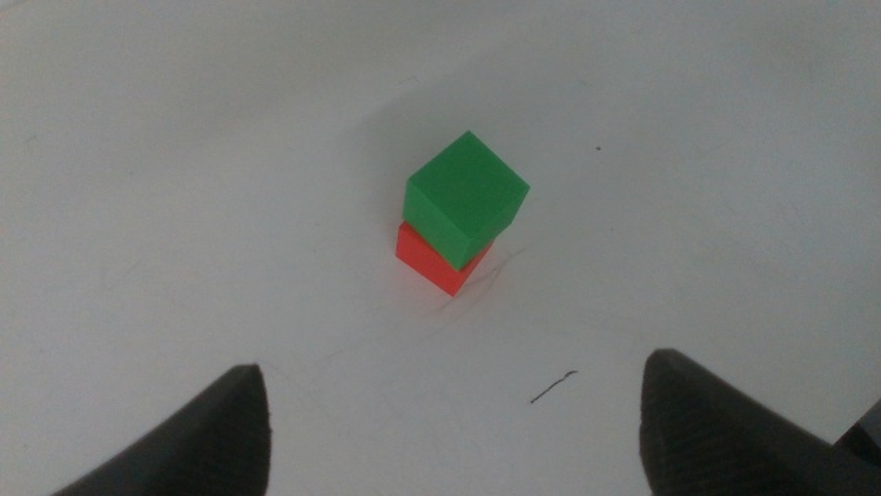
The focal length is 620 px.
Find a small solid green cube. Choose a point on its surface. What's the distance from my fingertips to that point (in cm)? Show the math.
Where the fingertips would meet: pixel (460, 411), depth ≈ 11.9 cm
Small solid green cube: pixel (465, 190), depth ≈ 34.2 cm
Forward = object depth - fingertip depth = 34.2 - 11.9 = 22.3 cm
Right of the fingertips ≈ 1.0 cm
Down from the fingertips ≈ -6.3 cm
Straight-line distance = √(forward² + right² + down²) = √(22.3² + 1.0² + (-6.3)²) = 23.2 cm
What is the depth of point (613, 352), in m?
0.428
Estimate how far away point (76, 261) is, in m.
0.413
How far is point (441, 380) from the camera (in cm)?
40.8
